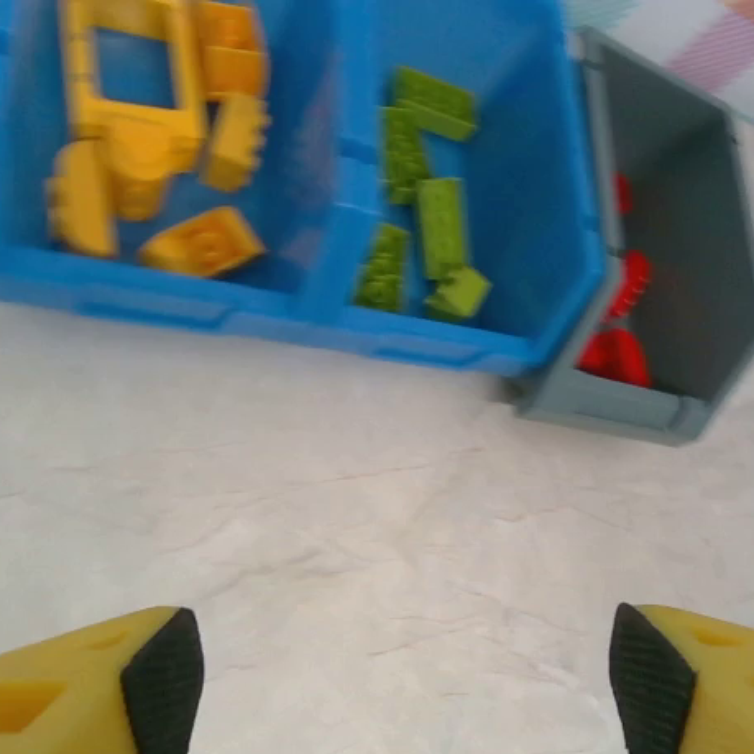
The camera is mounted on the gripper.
Q: Estimate depth: the blue bin @ (156, 298).
A: Roughly 0.297 metres from the viewpoint.
Q: Operator check: the blue bin @ (156, 298) left or right of TCP?
A: Left, as far as I can tell.
